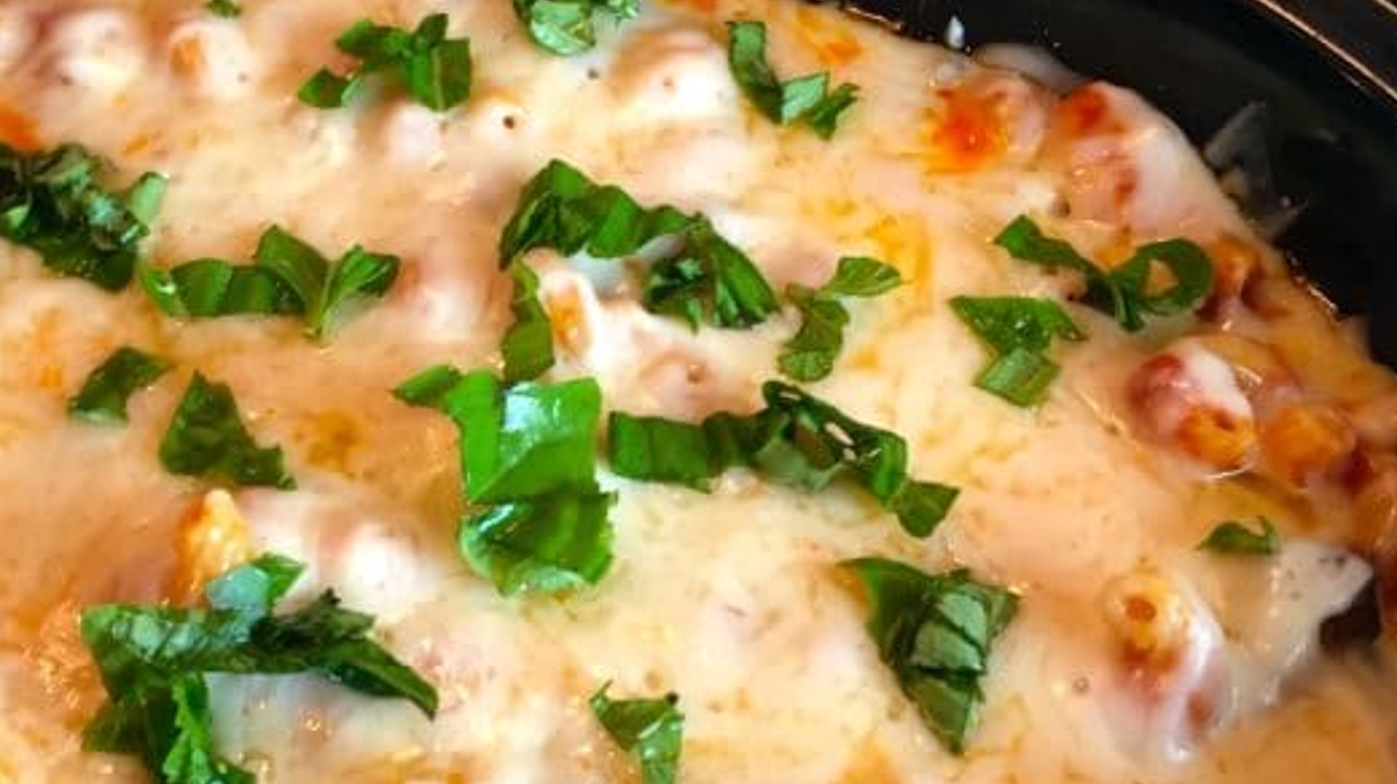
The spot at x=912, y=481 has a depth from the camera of 45.6 centimeters.
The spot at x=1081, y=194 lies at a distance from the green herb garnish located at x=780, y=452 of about 8.0 centimeters.
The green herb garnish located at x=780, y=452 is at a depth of 45.1 centimeters.
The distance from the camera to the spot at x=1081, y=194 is 49.7 centimeters.
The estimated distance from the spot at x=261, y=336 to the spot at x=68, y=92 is 6.1 centimeters.
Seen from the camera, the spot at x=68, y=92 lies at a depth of 50.2 centimeters.
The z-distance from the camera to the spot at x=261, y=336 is 47.2 centimeters.
